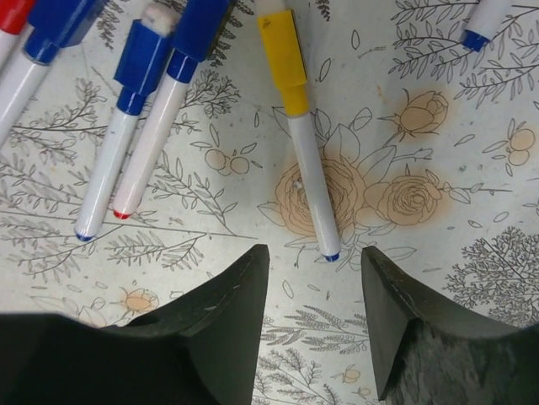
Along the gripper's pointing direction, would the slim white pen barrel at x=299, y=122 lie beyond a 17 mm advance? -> Yes.
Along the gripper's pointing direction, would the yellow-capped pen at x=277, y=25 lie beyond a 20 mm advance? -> Yes.
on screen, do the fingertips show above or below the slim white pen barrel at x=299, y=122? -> Below.
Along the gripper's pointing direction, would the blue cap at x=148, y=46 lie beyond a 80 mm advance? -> No.
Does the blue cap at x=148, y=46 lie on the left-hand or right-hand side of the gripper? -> left
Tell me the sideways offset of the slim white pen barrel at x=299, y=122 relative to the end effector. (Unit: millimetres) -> left by 6
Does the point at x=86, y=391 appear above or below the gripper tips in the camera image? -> Below.
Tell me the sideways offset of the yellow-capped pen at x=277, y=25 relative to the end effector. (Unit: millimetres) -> left by 12
